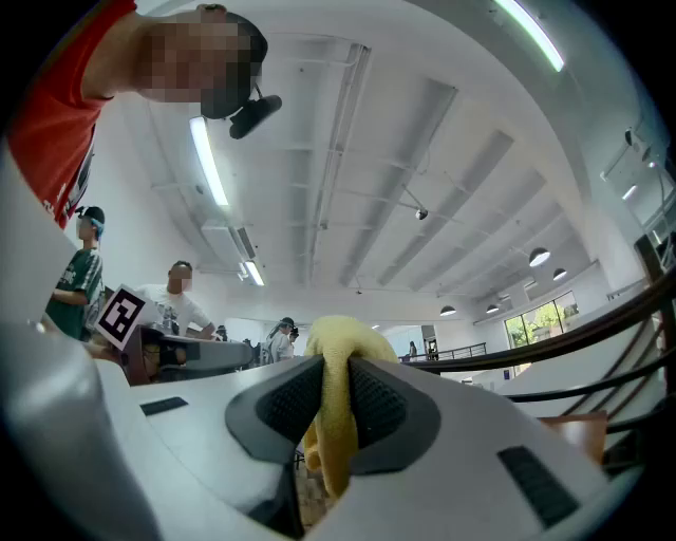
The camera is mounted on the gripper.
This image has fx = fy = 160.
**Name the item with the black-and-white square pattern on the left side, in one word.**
Marker

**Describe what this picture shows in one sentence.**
A fisheye view shows a gripper with black fingers holding a yellow cloth in a large white room, with several people on the left and a curved railing on the right.

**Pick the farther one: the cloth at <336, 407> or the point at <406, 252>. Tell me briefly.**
I'd go with the point at <406, 252>.

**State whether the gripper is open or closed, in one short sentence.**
The gripper is closed on the item between its jaws.

